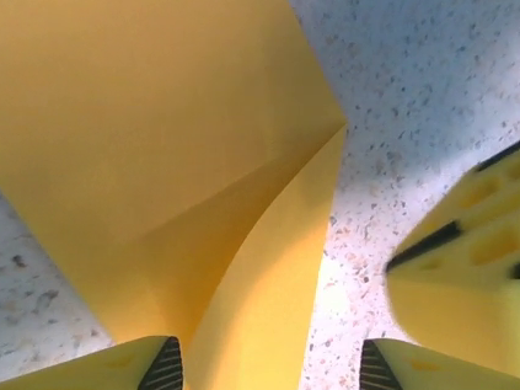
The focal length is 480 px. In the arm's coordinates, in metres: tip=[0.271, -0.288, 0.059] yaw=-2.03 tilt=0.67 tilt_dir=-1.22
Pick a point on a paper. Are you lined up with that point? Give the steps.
Paper: pixel (107, 42)
Spot straight below the gripper: (187, 300)
Error right in the image ≈ -0.023 m
Error up in the image ≈ 0.071 m
Image right, in the arm's axes = (cos(yaw), sin(yaw)) = (cos(-2.03), sin(-2.03)) = (-0.443, -0.896)
Image up, in the arm's axes = (-sin(yaw), cos(yaw)) = (0.896, -0.443)
Move = error right · image right + error up · image up = -0.023 · (-0.443, -0.896) + 0.071 · (0.896, -0.443) = (0.074, -0.011) m
New position = tip + move = (0.271, -0.288) + (0.074, -0.011) = (0.345, -0.299) m
Length of the move = √(0.074² + (-0.011)²) = 0.075 m
Lined up (within 0.02 m)? 0.075 ≥ 0.02, so no
